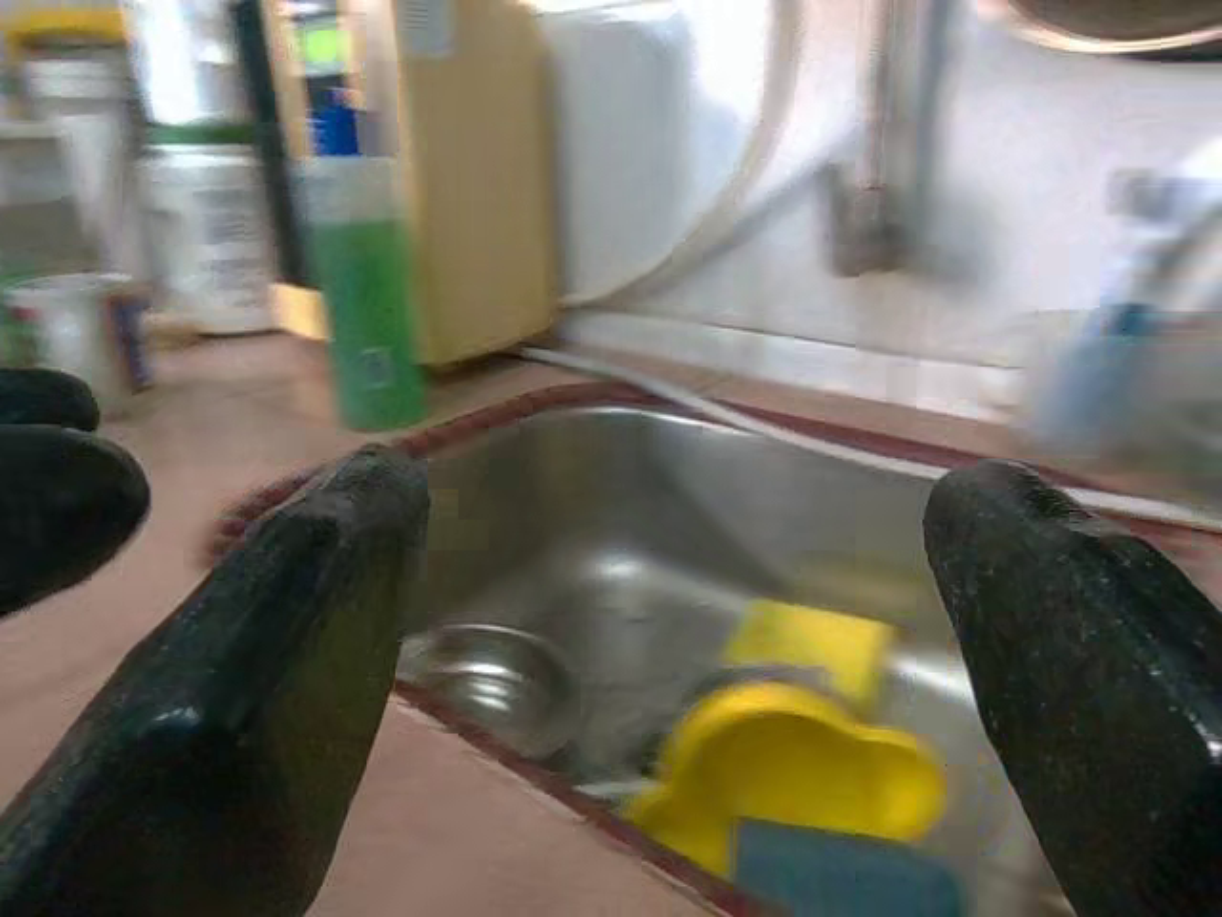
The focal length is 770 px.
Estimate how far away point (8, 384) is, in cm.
15.2
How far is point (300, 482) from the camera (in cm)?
43.8
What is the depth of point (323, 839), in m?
0.07
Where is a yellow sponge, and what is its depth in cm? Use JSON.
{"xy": [783, 635], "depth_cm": 50.8}
